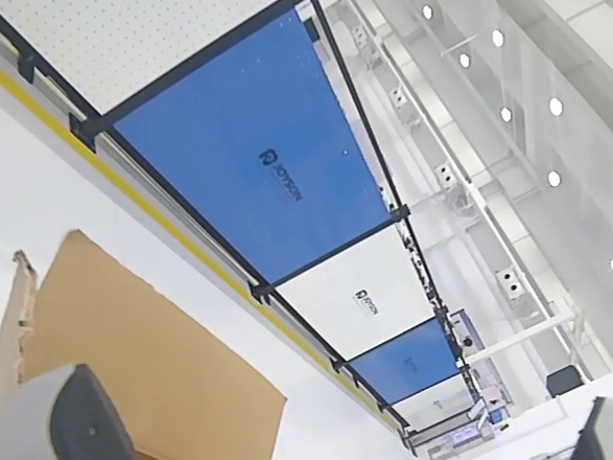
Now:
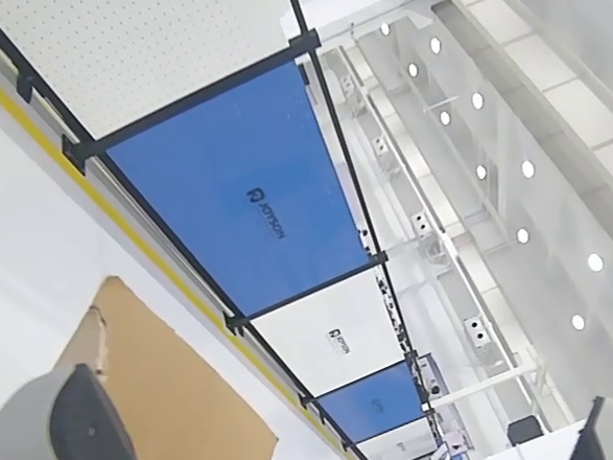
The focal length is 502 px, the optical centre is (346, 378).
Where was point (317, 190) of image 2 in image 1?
[332, 146]
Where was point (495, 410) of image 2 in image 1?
[533, 362]
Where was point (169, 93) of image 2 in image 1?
[170, 58]
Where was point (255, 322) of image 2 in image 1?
[280, 289]
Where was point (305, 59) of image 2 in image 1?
[309, 9]
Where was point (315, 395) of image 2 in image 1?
[347, 359]
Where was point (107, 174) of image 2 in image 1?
[117, 149]
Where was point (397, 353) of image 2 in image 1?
[427, 311]
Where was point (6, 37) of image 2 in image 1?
[2, 17]
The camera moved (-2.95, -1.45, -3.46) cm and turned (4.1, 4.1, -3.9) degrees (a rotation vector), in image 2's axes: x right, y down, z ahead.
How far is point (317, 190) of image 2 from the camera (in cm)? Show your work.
Same point in image 1: (332, 146)
Lens distortion: small
Corrected for the turn = (332, 146) rotated by (-4.1, -4.1, 3.9) degrees = (311, 186)
Shift in x = 311 − 317 = -6 px, too small to triangulate
Depth by eye ≈ 272.5 cm
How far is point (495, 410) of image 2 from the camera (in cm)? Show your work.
Same point in image 1: (533, 362)
Lens distortion: small
Corrected for the turn = (533, 362) rotated by (-4.1, -4.1, 3.9) degrees = (493, 409)
Shift in x = 493 − 495 = -2 px, too small to triangulate
Depth by eye ≈ 746.6 cm
